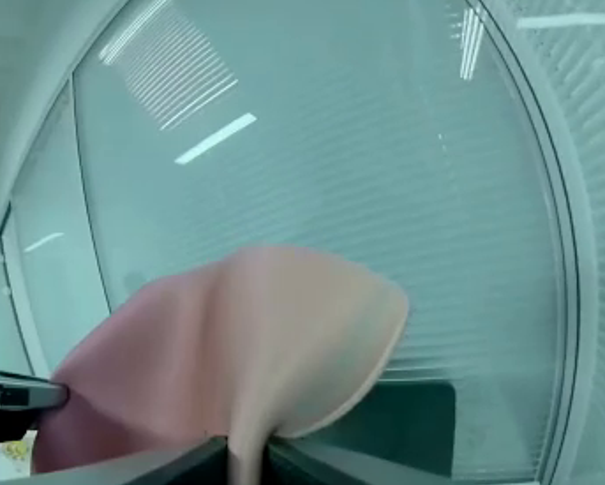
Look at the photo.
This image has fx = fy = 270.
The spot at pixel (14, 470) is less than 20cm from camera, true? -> nope
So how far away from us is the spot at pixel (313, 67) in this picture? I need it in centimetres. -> 51.1cm
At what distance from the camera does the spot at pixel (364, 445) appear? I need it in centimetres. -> 42.3cm
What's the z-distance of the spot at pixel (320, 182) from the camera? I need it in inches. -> 20.1in
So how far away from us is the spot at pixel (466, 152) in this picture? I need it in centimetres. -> 42.1cm
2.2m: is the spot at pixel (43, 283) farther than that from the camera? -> nope
